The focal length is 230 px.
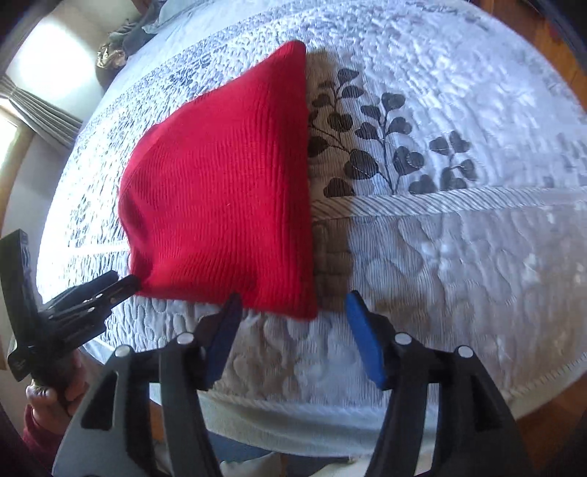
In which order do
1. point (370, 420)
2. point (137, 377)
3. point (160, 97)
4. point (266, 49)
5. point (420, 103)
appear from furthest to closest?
point (160, 97)
point (266, 49)
point (420, 103)
point (370, 420)
point (137, 377)

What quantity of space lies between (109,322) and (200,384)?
31.6 cm

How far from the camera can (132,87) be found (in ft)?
1.700

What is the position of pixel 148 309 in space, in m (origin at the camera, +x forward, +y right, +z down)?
(0.213, -0.168, 0.078)

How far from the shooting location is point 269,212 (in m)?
0.151

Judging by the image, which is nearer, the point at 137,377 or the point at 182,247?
the point at 137,377

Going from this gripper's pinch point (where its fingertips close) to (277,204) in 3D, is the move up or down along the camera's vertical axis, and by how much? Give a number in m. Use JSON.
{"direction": "up", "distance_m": 0.062}

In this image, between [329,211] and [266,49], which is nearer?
[329,211]

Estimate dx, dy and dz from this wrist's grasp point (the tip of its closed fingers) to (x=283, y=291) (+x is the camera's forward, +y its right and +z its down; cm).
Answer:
(1.3, -0.7, -0.5)

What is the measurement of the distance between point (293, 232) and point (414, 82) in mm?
212

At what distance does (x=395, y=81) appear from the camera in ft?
0.582

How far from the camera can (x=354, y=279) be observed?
154 mm

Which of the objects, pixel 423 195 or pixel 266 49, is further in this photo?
pixel 266 49

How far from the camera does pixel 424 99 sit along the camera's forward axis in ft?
0.532

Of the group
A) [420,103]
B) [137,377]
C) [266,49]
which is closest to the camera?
[137,377]

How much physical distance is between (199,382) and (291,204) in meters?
0.117

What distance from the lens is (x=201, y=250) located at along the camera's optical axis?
172 millimetres

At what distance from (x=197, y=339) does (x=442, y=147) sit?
0.709ft

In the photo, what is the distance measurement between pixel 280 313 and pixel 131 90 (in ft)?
2.972

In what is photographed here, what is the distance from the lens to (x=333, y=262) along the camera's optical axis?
0.162 metres

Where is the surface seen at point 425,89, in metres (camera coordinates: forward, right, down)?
(0.164, 0.138, -0.160)

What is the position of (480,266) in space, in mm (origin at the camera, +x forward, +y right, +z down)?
(120, 135, 17)

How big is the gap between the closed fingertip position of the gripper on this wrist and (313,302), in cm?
2.0

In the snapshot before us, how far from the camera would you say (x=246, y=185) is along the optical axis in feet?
0.538

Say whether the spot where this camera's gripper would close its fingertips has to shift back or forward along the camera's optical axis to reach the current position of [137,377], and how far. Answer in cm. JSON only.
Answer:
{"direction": "back", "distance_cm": 7.4}

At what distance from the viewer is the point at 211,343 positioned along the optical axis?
76mm

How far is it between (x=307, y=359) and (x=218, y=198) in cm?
14.5
